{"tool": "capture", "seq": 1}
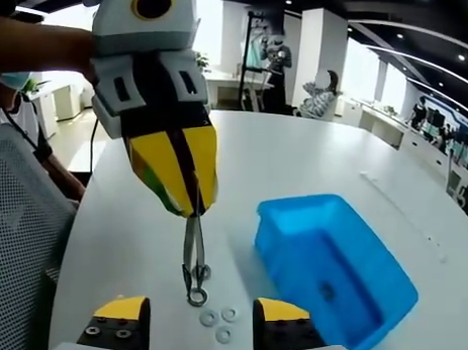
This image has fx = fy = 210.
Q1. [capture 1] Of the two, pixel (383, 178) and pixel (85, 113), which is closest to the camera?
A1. pixel (383, 178)

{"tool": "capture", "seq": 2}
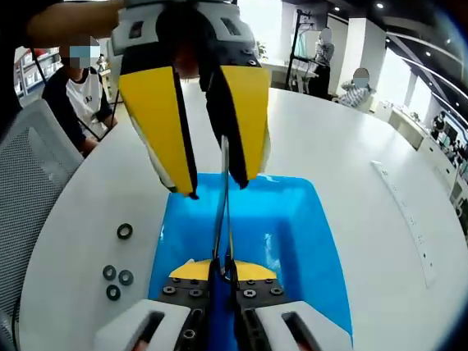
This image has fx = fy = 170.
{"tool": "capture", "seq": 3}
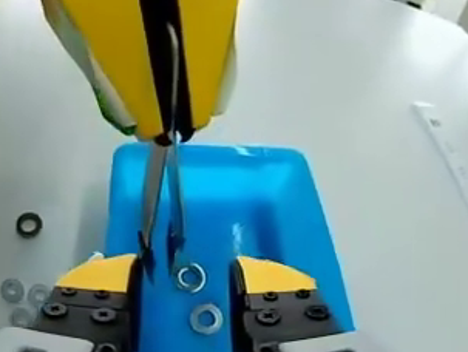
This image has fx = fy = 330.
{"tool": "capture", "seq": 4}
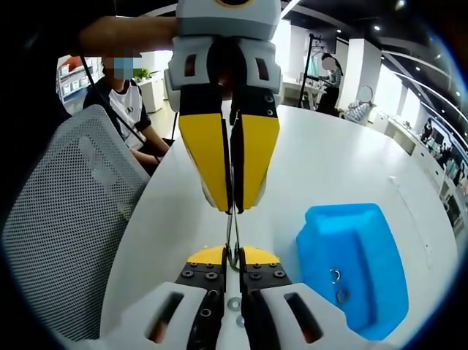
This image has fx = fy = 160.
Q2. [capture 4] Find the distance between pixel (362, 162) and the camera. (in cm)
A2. 31.1 centimetres

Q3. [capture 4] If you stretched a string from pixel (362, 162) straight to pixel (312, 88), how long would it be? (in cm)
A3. 188.1 centimetres

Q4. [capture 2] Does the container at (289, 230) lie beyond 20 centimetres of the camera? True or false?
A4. false

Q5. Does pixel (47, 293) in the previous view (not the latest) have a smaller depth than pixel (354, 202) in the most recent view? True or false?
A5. true

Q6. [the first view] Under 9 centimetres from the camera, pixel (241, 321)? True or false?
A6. false

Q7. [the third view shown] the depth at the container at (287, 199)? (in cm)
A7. 22.3 centimetres

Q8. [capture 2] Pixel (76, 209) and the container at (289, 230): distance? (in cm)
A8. 26.0 centimetres

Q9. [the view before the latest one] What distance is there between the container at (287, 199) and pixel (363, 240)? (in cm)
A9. 8.5 centimetres

